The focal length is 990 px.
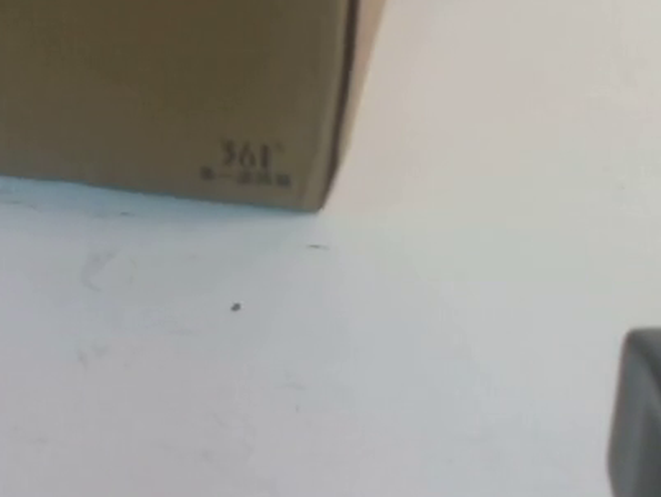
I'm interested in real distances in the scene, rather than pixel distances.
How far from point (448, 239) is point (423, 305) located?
0.137 ft

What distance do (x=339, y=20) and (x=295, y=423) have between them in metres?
0.141

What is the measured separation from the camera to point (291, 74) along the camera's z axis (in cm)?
36.6

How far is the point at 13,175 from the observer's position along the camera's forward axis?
0.418 metres

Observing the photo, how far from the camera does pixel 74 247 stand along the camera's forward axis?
1.244ft

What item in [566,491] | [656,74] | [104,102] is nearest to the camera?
[566,491]

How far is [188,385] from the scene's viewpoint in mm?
331

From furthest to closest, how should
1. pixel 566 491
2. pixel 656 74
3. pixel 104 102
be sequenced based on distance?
pixel 656 74 > pixel 104 102 > pixel 566 491

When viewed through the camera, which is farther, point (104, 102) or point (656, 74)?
point (656, 74)

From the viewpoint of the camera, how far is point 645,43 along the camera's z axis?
543 millimetres

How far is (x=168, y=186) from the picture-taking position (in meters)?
0.411

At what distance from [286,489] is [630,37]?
1.168 feet

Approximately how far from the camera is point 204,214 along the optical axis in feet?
1.314

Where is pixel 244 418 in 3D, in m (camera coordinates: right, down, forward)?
(-0.028, 0.055, 0.323)

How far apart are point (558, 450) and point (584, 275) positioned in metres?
0.090

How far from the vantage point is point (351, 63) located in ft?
1.193

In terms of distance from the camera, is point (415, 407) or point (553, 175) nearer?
point (415, 407)

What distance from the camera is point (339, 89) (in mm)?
370

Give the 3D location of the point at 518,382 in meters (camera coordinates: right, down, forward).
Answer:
(0.065, 0.046, 0.345)

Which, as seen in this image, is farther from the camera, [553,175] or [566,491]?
[553,175]

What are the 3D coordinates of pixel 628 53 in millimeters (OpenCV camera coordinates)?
(160, -105, 533)

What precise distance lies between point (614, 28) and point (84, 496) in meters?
0.398

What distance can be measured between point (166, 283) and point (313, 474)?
99 millimetres
